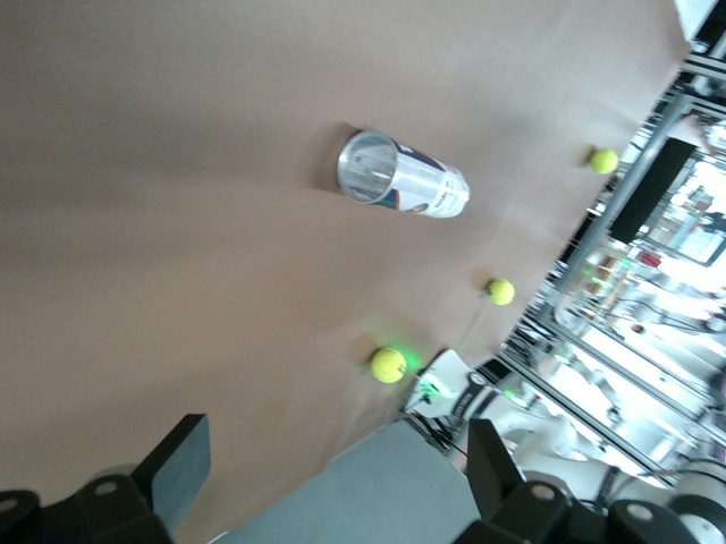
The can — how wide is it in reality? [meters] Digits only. 0.067
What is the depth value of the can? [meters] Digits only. 0.461
